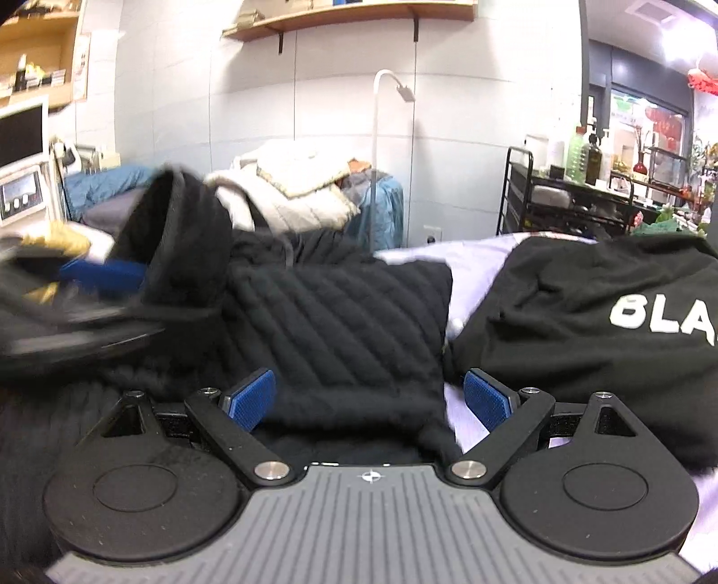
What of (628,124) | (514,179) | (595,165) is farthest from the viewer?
(628,124)

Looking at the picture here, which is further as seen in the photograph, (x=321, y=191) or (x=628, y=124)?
(x=628, y=124)

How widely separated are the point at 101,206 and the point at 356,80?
1379mm

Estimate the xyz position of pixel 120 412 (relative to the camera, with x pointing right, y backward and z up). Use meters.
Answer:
(-0.068, -0.068, -0.033)

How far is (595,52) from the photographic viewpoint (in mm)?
2630

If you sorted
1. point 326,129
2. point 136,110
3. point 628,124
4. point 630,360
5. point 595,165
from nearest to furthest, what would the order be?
point 630,360 < point 595,165 < point 326,129 < point 136,110 < point 628,124

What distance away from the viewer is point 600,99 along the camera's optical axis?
2929 millimetres

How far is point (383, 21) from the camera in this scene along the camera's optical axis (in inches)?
44.13

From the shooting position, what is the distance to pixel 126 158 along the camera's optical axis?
1922 millimetres

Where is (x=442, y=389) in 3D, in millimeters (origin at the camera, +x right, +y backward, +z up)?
(60, -272, -82)

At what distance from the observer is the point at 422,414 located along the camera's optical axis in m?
0.226

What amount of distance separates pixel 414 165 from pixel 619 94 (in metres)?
3.771

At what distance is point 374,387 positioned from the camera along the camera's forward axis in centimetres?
26.9

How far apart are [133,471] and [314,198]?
86.2 cm

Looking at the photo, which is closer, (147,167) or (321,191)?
(321,191)

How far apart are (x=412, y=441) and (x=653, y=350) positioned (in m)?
0.207

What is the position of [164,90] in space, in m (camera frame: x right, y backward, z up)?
(-1.354, -1.592, 1.315)

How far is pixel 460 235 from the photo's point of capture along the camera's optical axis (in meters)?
1.446

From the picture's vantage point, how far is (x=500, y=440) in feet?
0.215

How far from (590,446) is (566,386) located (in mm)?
215

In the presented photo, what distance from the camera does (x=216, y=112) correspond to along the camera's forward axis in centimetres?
156.1

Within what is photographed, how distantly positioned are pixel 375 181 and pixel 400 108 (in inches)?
18.56

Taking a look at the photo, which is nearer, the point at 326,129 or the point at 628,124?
the point at 326,129
